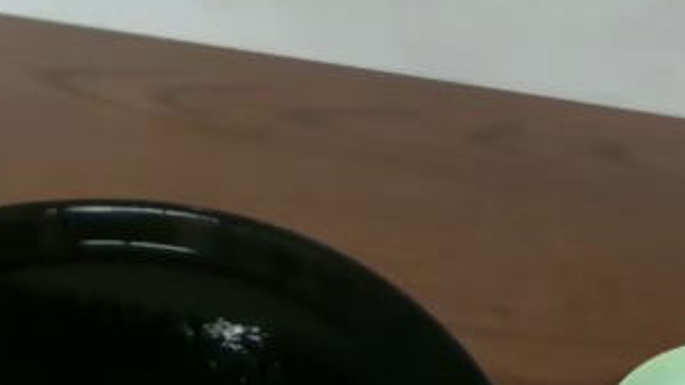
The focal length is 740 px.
am i right that the surface at x=277, y=39 is further from camera than the surface at x=330, y=352
Answer: yes
am i right that the surface at x=420, y=87 is further from camera than the surface at x=193, y=245
Answer: yes
am i right that the surface at x=636, y=16 is further from camera than the surface at x=636, y=293
Answer: yes
How distant is the surface at x=80, y=14 from the surface at x=420, y=87? Tell me briefly.
Answer: Roughly 0.304 meters in a straight line.
